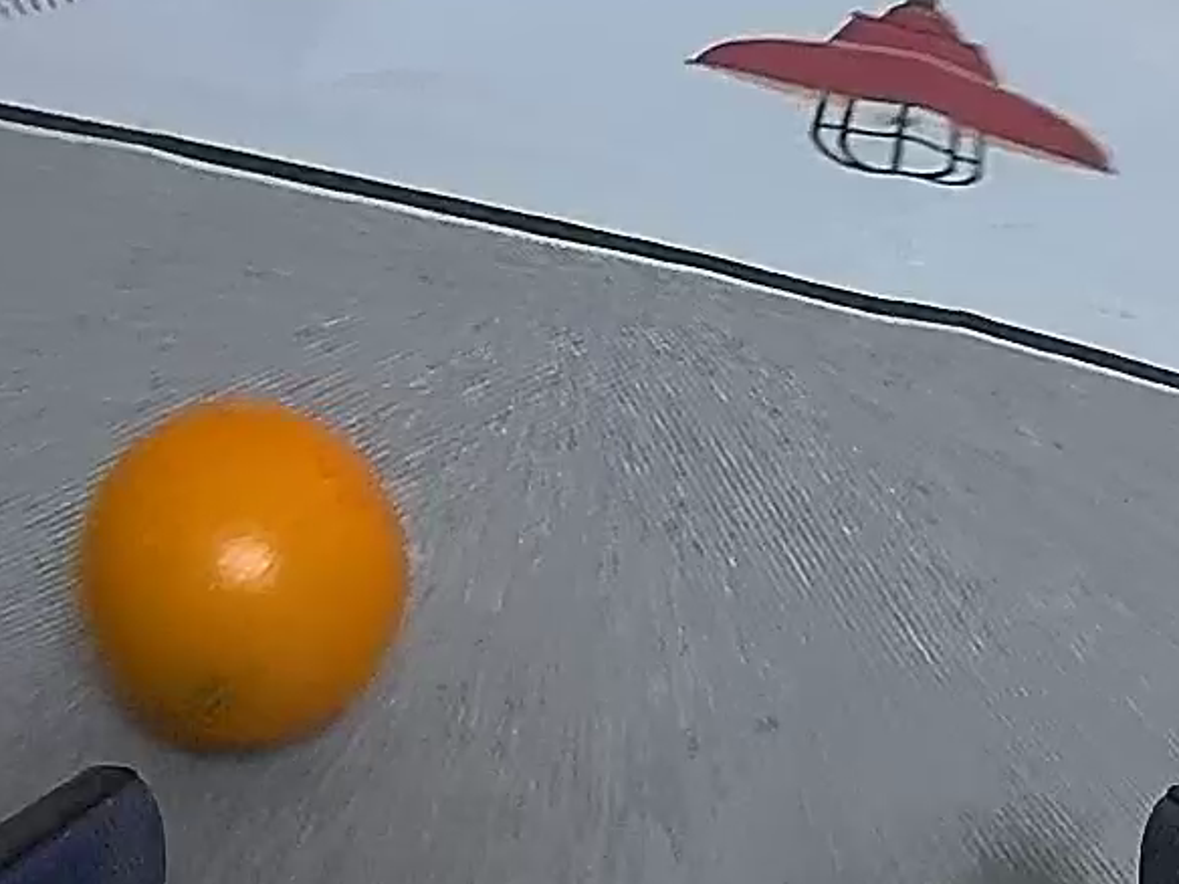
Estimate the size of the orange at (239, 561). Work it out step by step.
Physical size: about 3.9 cm
Opposite edges: (182, 409), (303, 732)
Apparent size = sqrt((303 - 182)^2 + (732 - 409)^2) = 345 px
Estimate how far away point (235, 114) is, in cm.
25.4
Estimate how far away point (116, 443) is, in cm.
19.9
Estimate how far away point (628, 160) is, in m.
0.257
